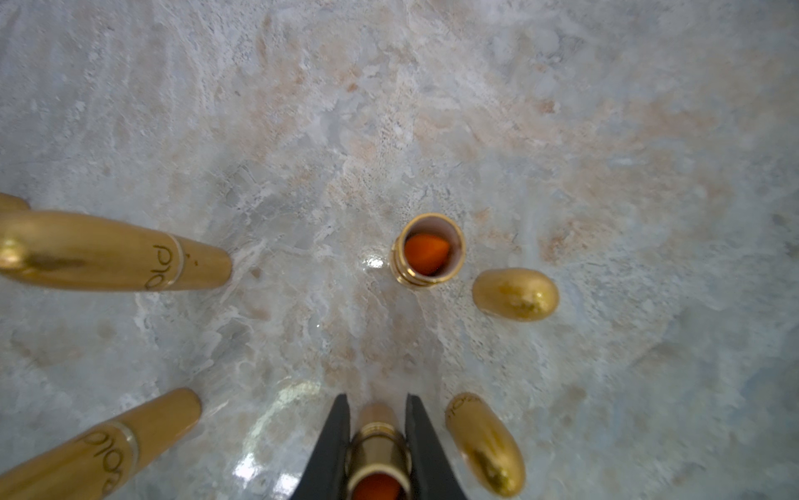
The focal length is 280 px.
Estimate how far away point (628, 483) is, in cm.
11.5
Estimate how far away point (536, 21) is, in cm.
14.1
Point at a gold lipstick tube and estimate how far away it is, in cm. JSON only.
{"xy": [59, 248], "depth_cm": 6.1}
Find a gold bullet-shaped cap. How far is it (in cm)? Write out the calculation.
Position in the image: (487, 445)
Endpoints: (464, 458), (508, 431)
Apparent size = sqrt((508 - 464)^2 + (458 - 431)^2) = 52 px
Real size: about 1.7 cm
Depth = focal length * real size / apparent size = 280 * 1.7 / 52 = 9.2 cm
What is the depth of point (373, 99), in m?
0.138
